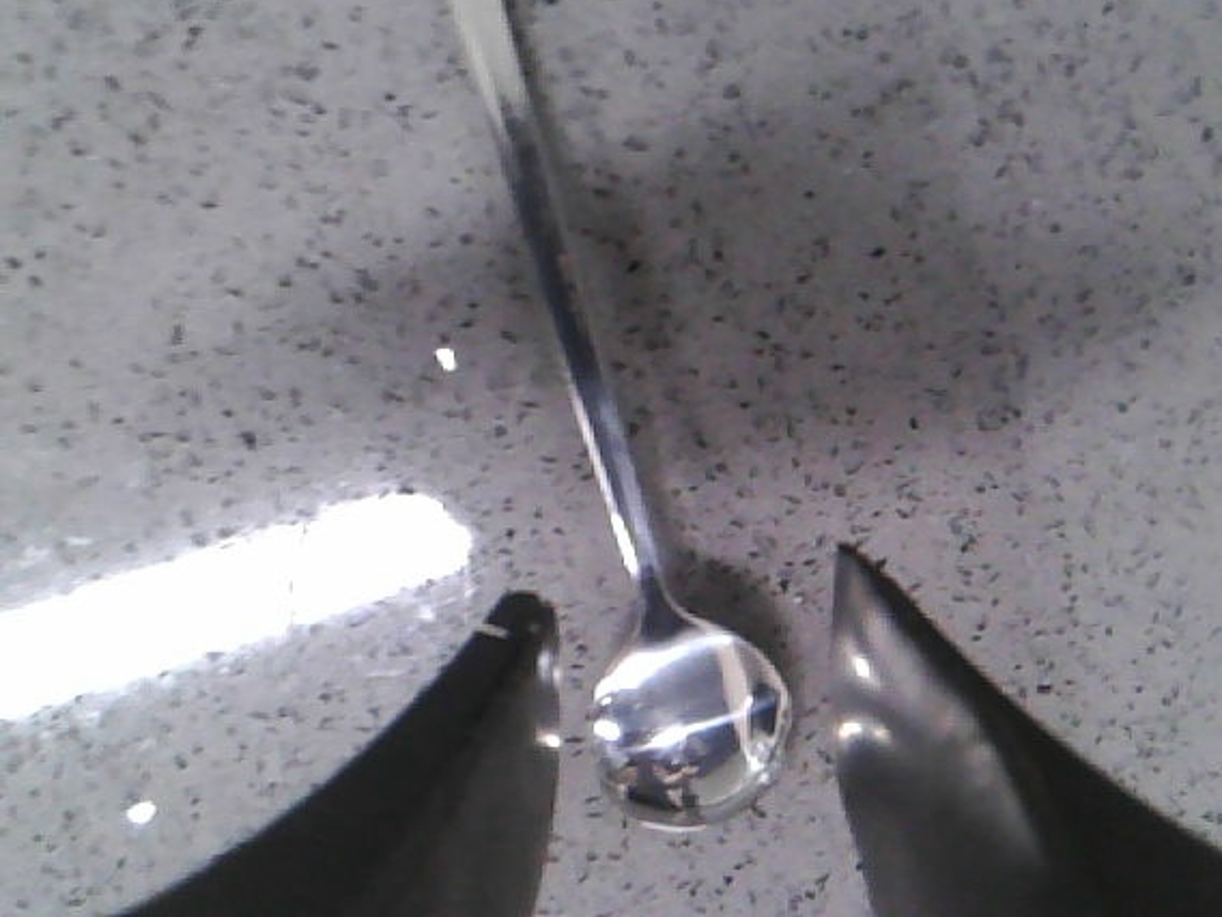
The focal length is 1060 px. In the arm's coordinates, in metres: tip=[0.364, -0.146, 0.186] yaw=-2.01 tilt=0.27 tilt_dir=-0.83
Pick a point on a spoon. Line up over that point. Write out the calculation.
Spoon: pixel (648, 618)
Going straight down, the gripper lands at: (661, 508)
Offset right in the image ≈ -0.003 m
Offset up in the image ≈ -0.020 m
Image right, in the arm's axes = (cos(yaw), sin(yaw)) = (cos(-2.01), sin(-2.01)) = (-0.425, -0.905)
Image up, in the arm's axes = (-sin(yaw), cos(yaw)) = (0.905, -0.425)
Move = offset right × image right + offset up × image up = -0.003 × (-0.425, -0.905) + (-0.020) × (0.905, -0.425) = (-0.017, 0.011) m
Goal = tip + move = (0.364, -0.146) + (-0.017, 0.011) = (0.347, -0.135) m
Distance to move = √((-0.017)² + 0.011²) = 0.02025 m
Lined up before moving (within 0.02 m)? 0.02025 ≥ 0.02, so no
